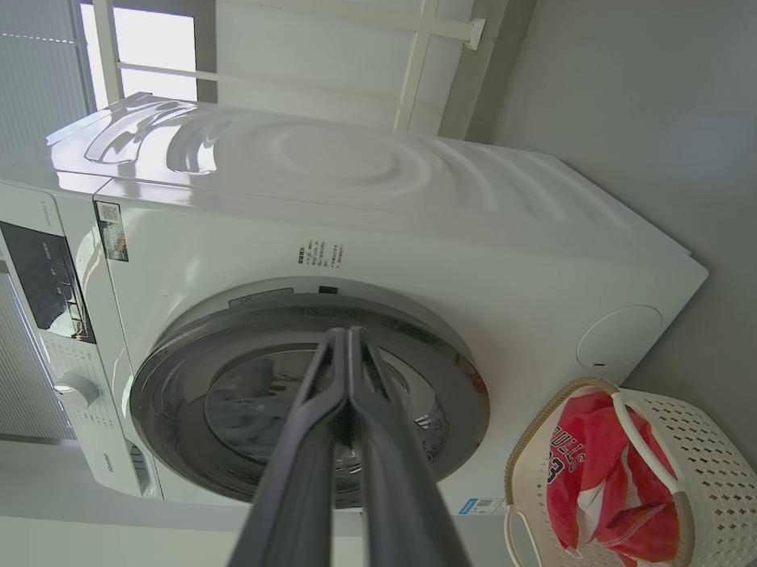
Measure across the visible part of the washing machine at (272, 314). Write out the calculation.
True span ≈ 87.9 cm
Edge pixels: (12, 276), (632, 368)
Span in the image = √((632 − 12)² + (368 − 276)²) = 627 px
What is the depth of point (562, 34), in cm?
89.3
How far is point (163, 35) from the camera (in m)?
1.238
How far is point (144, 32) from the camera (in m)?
1.232
